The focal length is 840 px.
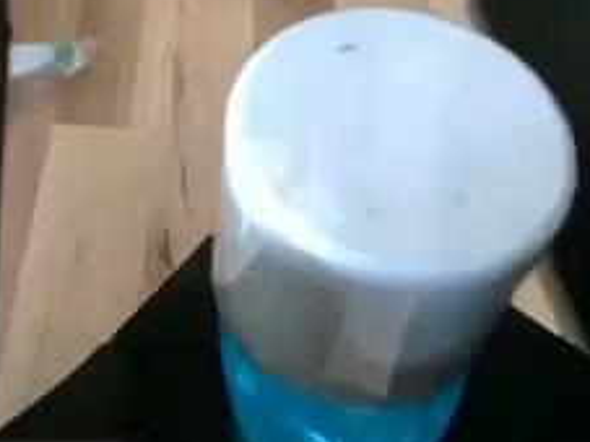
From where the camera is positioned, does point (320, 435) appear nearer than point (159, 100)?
Yes

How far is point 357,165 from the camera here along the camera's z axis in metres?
0.06

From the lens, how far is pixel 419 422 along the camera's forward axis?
0.254 ft

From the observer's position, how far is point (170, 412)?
6.5 centimetres

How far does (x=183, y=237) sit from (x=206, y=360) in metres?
0.25

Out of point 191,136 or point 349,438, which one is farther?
point 191,136

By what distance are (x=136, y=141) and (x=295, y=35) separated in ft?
0.96

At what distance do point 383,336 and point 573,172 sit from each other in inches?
0.76

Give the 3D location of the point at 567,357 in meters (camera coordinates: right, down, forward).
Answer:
(0.023, 0.012, 0.076)

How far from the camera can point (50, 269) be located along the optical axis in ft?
1.00

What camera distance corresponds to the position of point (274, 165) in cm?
6.3

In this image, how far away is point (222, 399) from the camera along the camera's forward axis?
78mm

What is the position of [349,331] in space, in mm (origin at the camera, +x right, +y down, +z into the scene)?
(4, 8, 66)

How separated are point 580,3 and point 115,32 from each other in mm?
355

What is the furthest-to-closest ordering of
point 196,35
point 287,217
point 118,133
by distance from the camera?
1. point 196,35
2. point 118,133
3. point 287,217

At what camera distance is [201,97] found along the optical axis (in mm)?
379

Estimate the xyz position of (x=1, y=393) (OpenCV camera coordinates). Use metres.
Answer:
(-0.096, 0.056, 0.272)

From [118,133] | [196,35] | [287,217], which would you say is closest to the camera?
[287,217]

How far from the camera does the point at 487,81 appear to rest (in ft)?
0.23

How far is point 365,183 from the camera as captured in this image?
0.207 feet

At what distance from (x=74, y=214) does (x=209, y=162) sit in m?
0.06

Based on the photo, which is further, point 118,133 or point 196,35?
point 196,35
